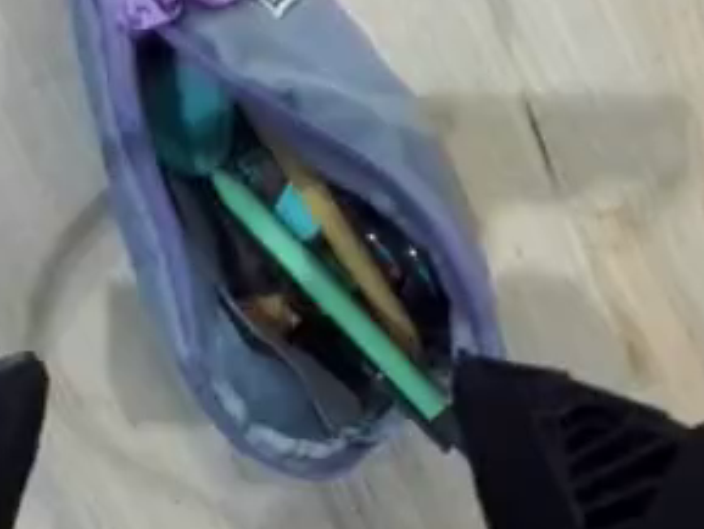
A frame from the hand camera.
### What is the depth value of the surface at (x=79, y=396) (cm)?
About 36.0 centimeters.

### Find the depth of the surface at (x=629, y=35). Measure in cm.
About 34.5 centimeters.

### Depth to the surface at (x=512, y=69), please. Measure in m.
About 0.344 meters.

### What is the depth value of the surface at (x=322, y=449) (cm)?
About 28.6 centimeters.

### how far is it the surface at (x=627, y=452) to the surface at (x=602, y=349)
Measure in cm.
About 21.9 centimeters.

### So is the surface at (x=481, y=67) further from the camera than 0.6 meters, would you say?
Nope.

